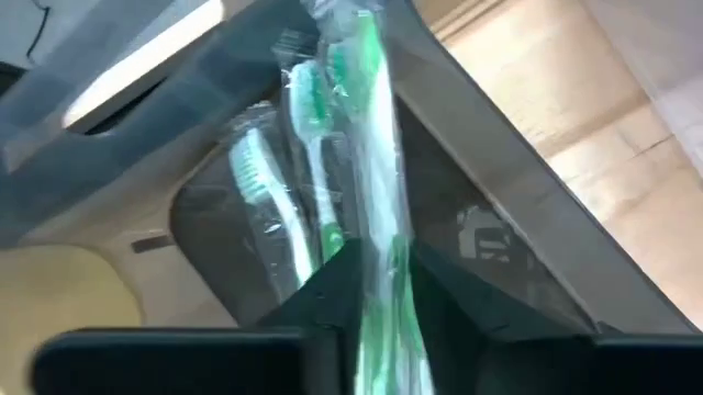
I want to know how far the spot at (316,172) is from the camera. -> 128 mm.
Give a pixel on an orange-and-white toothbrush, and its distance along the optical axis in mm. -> I don't see any orange-and-white toothbrush in this image.
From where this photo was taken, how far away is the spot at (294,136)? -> 134 mm.
